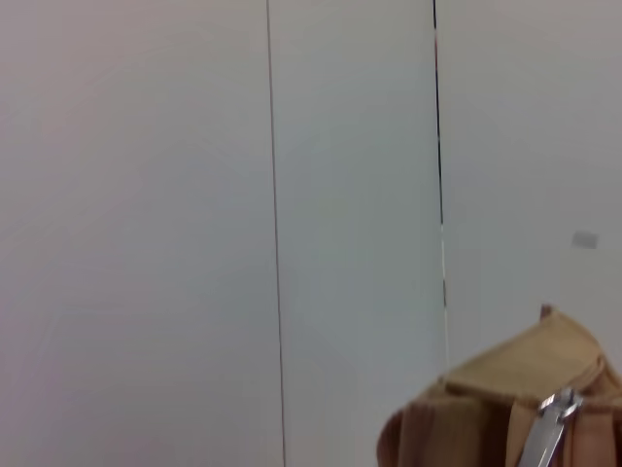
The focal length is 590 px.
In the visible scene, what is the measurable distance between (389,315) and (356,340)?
83mm

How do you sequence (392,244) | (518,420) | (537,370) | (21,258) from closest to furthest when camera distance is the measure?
1. (518,420)
2. (537,370)
3. (21,258)
4. (392,244)

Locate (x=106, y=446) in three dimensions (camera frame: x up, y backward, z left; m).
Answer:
(-0.160, -0.454, 0.150)

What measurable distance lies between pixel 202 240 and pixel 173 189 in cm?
5.5

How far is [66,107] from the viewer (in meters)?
0.437

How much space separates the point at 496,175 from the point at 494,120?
8.1cm

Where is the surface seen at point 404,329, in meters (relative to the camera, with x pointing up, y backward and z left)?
(-0.129, -0.820, -0.139)

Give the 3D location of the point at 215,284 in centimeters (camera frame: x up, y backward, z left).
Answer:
(-4.5, -54.6, 8.2)

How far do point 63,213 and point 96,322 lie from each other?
3.36 inches

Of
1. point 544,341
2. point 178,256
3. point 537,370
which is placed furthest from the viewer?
point 178,256

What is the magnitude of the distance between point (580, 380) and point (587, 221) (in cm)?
60.5

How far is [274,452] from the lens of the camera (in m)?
0.603

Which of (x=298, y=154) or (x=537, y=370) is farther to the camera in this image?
(x=298, y=154)

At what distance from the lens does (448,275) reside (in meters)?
0.928

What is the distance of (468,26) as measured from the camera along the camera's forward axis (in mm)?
887

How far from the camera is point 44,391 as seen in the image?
0.419 metres

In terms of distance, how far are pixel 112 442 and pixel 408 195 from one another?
529mm

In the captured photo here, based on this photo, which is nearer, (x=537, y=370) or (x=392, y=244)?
(x=537, y=370)

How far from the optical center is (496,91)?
87.1 cm

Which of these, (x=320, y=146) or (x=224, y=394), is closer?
(x=224, y=394)

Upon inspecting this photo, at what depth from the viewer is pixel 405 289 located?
2.714 ft

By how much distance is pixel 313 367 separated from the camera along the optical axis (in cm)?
65.7

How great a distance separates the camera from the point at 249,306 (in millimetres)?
580
